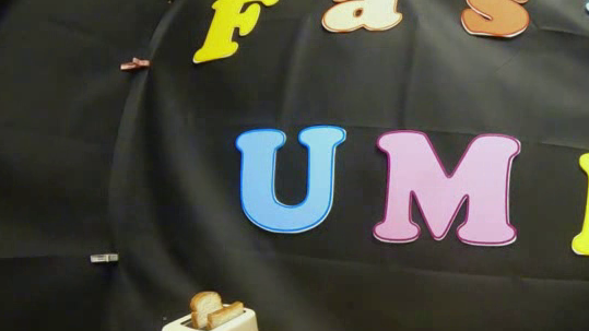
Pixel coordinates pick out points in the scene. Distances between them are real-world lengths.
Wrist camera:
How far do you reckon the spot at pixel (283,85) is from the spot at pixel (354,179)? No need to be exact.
0.38 m

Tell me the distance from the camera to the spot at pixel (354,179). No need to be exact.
That's 0.86 m.

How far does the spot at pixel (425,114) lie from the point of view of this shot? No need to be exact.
0.82 m or so.

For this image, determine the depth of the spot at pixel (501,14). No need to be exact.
0.81 m or so.

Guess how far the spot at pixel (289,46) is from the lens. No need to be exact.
It's about 1.04 m away.

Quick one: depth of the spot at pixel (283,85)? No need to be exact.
The camera is 1.00 m from the spot at pixel (283,85).

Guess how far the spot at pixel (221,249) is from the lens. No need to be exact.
About 0.98 m from the camera.

